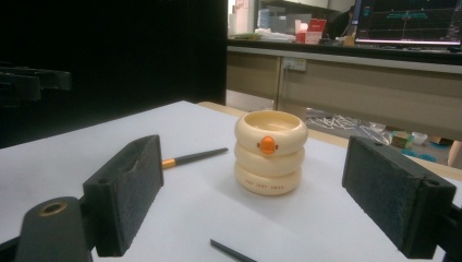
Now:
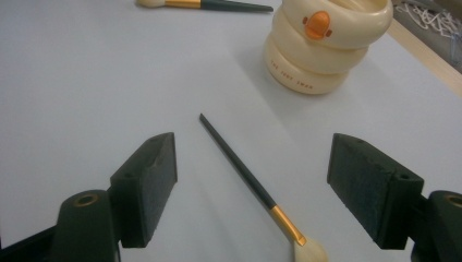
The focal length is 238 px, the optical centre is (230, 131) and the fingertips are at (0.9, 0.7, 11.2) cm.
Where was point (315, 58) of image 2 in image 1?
[275, 166]
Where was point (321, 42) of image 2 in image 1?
[274, 154]
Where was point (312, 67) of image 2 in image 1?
[276, 172]
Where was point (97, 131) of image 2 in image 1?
out of view
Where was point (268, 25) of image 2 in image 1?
[230, 159]
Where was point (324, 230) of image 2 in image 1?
out of view
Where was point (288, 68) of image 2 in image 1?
[259, 180]
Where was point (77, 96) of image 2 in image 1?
out of view
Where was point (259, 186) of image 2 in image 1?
out of view
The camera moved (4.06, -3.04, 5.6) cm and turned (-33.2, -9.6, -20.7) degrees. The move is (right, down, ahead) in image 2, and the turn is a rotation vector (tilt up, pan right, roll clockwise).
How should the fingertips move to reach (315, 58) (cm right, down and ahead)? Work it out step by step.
Match in image 1: (275, 166)
Lens distortion: small
With the camera's turn undone = (275, 166) rotated by (33.2, 9.6, 20.7) degrees = (333, 47)
Parallax in x = 333 - 315 = 18 px
Pixels from centre = 333 - 230 = 103 px
Depth = (focal length * move right - pixels from centre * move ahead) / parallax = (238 * 4.06 - 103 * 5.6) / 18 = (966.28 - 576.8) / 18 = 389.48 / 18 = 21.6 cm
Right of the camera = (x - centre x) * depth / focal length = (315 - 230) * 21.6 / 238 = 7.7 cm
Down from the camera = (y - centre y) * depth / focal length = (58 - 131) * 21.6 / 238 = -6.6 cm
Offset = (right, down, depth) - fingertips = (7.7, -6.6, 21.6) - (0.9, 0.7, 11.2) = (6.8, -7.3, 10.4) cm
Between the fingers? no
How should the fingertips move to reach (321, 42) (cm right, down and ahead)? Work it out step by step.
Match in image 1: (274, 154)
Lens distortion: small
With the camera's turn undone = (274, 154) rotated by (33.2, 9.6, 20.7) degrees = (339, 33)
Parallax in x = 339 - 321 = 18 px
Pixels from centre = 339 - 230 = 109 px
Depth = (focal length * move right - pixels from centre * move ahead) / parallax = (238 * 4.06 - 109 * 5.6) / 18 = (966.28 - 610.4) / 18 = 355.88 / 18 = 19.8 cm
Right of the camera ≈ 7.7 cm
Down from the camera ≈ -7.5 cm
Offset = (right, down, depth) - fingertips = (7.7, -7.5, 19.8) - (0.9, 0.7, 11.2) = (6.8, -8.2, 8.6) cm
Between the fingers? no
